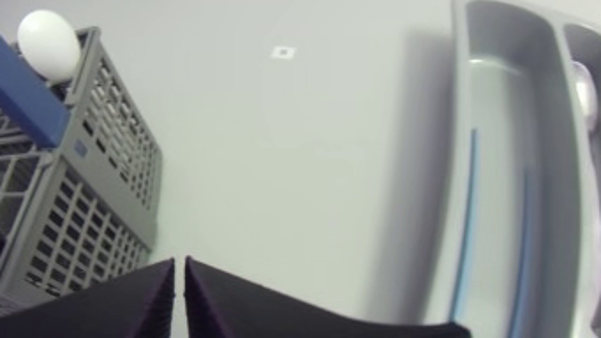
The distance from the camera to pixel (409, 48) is 0.321 m.
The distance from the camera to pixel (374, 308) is 0.213 m.
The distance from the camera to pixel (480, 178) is 0.252 m.
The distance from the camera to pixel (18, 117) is 0.120 m.
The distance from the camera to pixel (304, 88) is 0.305 m.
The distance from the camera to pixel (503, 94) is 0.286 m.
